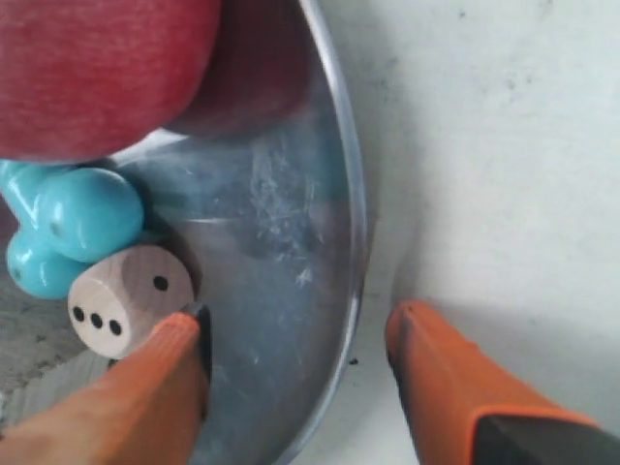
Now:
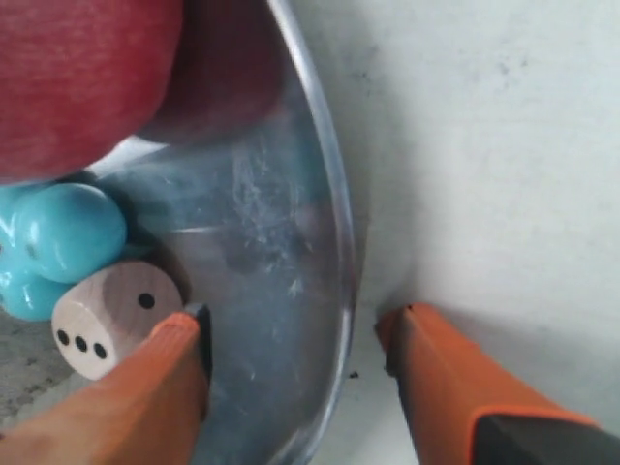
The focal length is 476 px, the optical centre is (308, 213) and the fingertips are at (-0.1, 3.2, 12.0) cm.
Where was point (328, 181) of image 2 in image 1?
[347, 180]
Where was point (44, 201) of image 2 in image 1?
[69, 183]
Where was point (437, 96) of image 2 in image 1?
[448, 105]
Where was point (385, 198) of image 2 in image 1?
[393, 196]
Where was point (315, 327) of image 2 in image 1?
[322, 313]
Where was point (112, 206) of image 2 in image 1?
[132, 193]
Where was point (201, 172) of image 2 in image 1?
[222, 165]
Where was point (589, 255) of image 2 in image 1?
[577, 255]
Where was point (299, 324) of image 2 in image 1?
[306, 310]
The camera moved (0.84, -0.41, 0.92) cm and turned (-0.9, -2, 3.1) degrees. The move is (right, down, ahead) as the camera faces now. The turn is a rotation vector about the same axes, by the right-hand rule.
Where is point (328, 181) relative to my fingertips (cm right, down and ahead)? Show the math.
Match in image 1: (347, 180)
Lens distortion: small
Without the rotation = (347, 180) rotated by (0.9, 2, -3.1) degrees = (362, 170)
Parallax in x = 362 − 328 = 34 px
Pixels from centre = 362 − 308 = 54 px
Depth = (focal length × move right − pixels from centre × move ahead) ÷ parallax = (476 × 0.84 − 54 × 0.92) ÷ 34 = (399.84 − 49.68) ÷ 34 = 350.16 ÷ 34 = 10.3 cm
Right of the camera = (x − centre x) × depth ÷ focal length = (328 − 308) × 10.3 ÷ 476 = 0.4 cm
Down from the camera = (y − centre y) × depth ÷ focal length = (181 − 213) × 10.3 ÷ 476 = -0.7 cm
Offset = (right, down, depth) − fingertips = (0.4, -0.7, 10.3) − (-0.1, 3.2, 12.0) = (0.5, -3.9, -1.7) cm
If I closed now, would that point be between the fingertips? no
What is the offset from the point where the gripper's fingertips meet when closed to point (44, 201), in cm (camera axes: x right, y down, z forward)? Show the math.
Match in image 1: (69, 183)
Lens distortion: small
Without the rotation = (69, 183) rotated by (0.9, 2, -3.1) degrees = (88, 188)
Parallax in x = 88 − 44 = 44 px
Pixels from centre = 88 − 308 = -220 px
Depth = (focal length × move right − pixels from centre × move ahead) ÷ parallax = (476 × 0.84 − (-220) × 0.92) ÷ 44 = (399.84 − (-202.4)) ÷ 44 = 602.24 ÷ 44 = 13.7 cm
Right of the camera = (x − centre x) × depth ÷ focal length = (44 − 308) × 13.7 ÷ 476 = -7.6 cm
Down from the camera = (y − centre y) × depth ÷ focal length = (201 − 213) × 13.7 ÷ 476 = -0.3 cm
Offset = (right, down, depth) − fingertips = (-7.6, -0.3, 13.7) − (-0.1, 3.2, 12.0) = (-7.5, -3.5, 1.7) cm
If I closed now, would that point be between the fingertips? no
